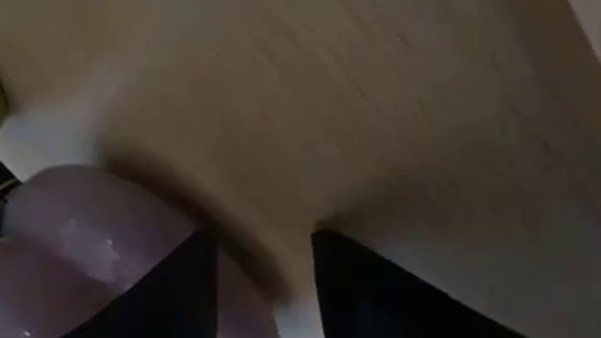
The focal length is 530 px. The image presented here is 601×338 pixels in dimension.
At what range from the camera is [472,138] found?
0.218 ft

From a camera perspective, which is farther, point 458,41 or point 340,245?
point 340,245

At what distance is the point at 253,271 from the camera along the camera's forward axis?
0.427 ft

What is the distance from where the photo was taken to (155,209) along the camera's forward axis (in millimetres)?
128

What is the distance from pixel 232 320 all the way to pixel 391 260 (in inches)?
1.85

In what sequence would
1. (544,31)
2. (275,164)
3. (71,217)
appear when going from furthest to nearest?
(71,217) → (275,164) → (544,31)

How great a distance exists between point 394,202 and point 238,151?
2.9 centimetres

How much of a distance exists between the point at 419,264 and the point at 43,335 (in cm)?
8.1

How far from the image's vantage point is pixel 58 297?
11.6cm

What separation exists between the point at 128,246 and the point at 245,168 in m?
0.043

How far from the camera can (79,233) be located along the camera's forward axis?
121 millimetres

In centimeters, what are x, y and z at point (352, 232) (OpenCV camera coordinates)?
(0.9, 1.1, 9.7)

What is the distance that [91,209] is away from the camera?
12.3 cm

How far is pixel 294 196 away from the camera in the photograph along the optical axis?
0.095m

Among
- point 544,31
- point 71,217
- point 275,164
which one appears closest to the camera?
point 544,31

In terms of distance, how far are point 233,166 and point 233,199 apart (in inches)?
0.44

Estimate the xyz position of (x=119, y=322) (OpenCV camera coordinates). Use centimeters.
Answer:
(-2.3, 1.9, 6.5)

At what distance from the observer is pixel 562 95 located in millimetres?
57

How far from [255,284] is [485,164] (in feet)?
0.248

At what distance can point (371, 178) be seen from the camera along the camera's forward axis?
0.082m

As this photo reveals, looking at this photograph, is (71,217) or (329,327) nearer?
(329,327)

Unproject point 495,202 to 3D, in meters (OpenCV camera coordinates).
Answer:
(0.025, 0.004, 0.073)
